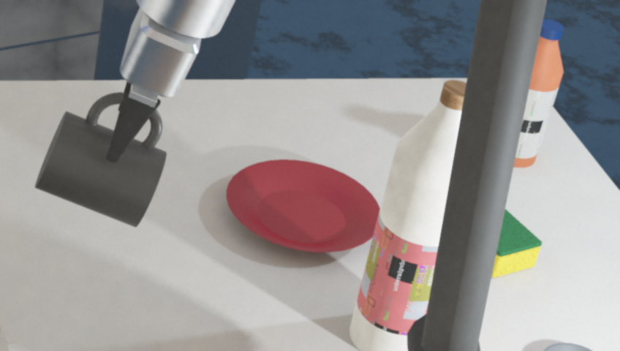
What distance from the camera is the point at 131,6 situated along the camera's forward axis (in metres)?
3.190

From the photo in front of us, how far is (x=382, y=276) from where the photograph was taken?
60.57 inches

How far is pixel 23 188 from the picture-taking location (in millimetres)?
1724

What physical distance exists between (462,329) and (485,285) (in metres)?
0.048

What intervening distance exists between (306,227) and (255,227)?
0.221 feet

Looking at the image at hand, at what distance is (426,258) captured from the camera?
151.1cm

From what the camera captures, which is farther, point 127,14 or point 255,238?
point 127,14

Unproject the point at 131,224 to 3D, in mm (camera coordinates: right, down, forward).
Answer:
(-150, 41, 1283)

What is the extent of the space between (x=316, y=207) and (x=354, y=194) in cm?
5.1

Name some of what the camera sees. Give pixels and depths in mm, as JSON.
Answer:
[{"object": "bottle", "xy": [408, 229], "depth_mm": 1497}, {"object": "mug", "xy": [97, 176], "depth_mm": 1251}]

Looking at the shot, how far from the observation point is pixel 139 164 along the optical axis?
4.137 feet

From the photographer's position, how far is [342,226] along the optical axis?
1.770 metres

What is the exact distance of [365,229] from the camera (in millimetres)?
1754

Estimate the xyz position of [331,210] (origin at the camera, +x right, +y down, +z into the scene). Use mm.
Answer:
(25, 42, 1792)

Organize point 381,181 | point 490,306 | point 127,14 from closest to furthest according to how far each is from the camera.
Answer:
point 490,306
point 381,181
point 127,14

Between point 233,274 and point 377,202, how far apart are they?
0.221 meters

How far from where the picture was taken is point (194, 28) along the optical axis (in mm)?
1168

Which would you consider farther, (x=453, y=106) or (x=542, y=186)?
(x=542, y=186)
